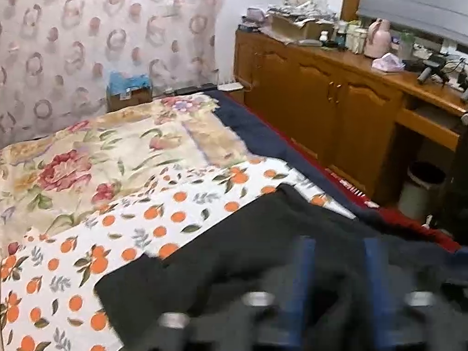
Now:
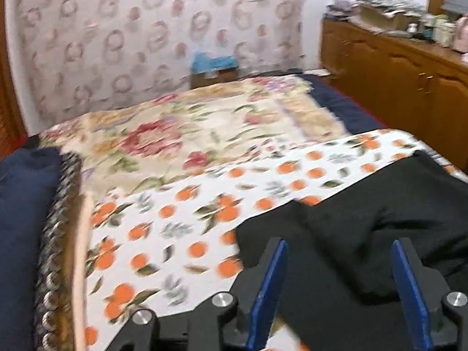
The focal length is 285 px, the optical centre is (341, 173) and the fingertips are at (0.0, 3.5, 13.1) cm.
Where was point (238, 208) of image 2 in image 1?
[106, 260]
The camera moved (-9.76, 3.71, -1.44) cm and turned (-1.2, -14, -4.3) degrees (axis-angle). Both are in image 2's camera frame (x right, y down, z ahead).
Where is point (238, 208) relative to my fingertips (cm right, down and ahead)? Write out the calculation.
Same point in image 1: (106, 260)
Lens distortion: too large to triangulate
Depth by eye ~ 31.8 cm
Right of the camera ~ -12.1 cm
Down from the camera ~ 4.2 cm
Offset = (right, down, depth) - fingertips = (-12.1, 4.2, 31.8) - (0.0, 3.5, 13.1) = (-12.1, 0.7, 18.7) cm
If I closed now, would that point be between the fingertips? no
